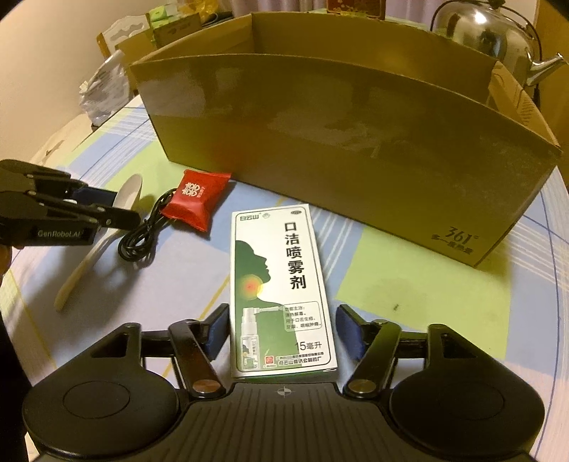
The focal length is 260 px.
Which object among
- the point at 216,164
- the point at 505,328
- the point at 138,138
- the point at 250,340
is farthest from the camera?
the point at 138,138

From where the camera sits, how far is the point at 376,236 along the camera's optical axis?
20.4cm

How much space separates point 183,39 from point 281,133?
181 millimetres

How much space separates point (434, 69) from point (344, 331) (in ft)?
1.024

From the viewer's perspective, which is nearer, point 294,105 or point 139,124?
point 294,105

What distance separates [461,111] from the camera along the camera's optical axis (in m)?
0.099

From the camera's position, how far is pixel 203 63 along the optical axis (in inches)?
5.79

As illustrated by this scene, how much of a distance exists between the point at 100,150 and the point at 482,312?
0.508 m

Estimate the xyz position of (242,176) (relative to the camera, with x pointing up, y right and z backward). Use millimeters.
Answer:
(63, -38, -236)

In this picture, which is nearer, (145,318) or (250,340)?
(250,340)

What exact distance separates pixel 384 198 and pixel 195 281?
15.1 centimetres

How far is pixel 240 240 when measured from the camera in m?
0.169

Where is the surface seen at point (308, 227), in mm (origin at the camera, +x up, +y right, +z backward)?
(12, 16, -175)

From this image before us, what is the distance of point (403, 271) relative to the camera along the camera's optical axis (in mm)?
185

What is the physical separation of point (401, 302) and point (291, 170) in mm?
128

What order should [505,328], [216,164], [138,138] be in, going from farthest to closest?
[138,138]
[216,164]
[505,328]

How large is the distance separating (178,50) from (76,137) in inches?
47.22

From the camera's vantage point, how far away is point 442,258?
18.8 centimetres

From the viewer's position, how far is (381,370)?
0.063 m

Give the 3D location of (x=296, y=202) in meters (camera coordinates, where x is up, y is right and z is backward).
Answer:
(0.037, 0.010, -0.228)

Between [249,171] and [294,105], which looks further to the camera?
[249,171]

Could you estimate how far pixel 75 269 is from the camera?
0.198m

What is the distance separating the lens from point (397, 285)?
0.180 meters
